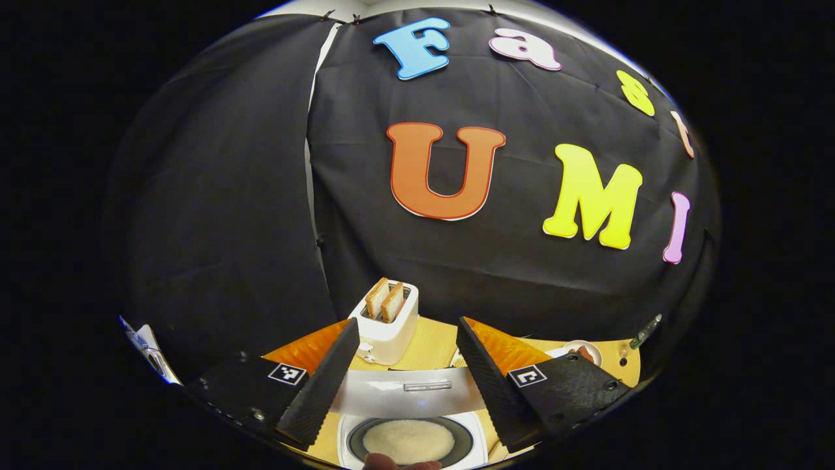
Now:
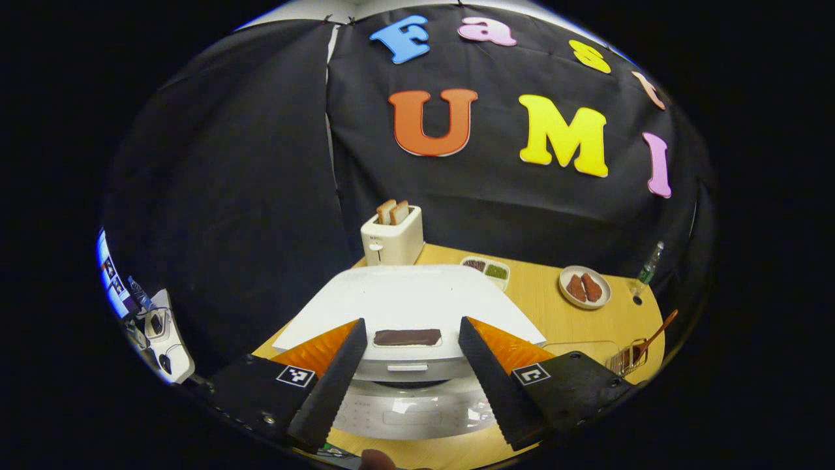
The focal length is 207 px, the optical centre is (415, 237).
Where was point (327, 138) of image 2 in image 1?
[305, 176]
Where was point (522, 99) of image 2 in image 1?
[558, 150]
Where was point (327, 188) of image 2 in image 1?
[306, 240]
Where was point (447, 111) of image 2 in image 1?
[462, 158]
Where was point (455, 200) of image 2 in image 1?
[457, 272]
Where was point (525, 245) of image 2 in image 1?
[526, 318]
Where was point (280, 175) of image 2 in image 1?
[248, 227]
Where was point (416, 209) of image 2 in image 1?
[412, 291]
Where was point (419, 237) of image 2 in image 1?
[413, 318]
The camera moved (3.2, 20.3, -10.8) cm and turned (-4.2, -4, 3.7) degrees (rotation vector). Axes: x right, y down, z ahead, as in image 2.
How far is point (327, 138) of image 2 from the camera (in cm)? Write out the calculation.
Match in image 1: (305, 176)
Lens distortion: too large to triangulate
Estimated depth ≈ 66.5 cm
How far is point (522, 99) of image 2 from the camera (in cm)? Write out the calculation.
Match in image 1: (558, 150)
Lens distortion: too large to triangulate
Estimated depth ≈ 45.6 cm
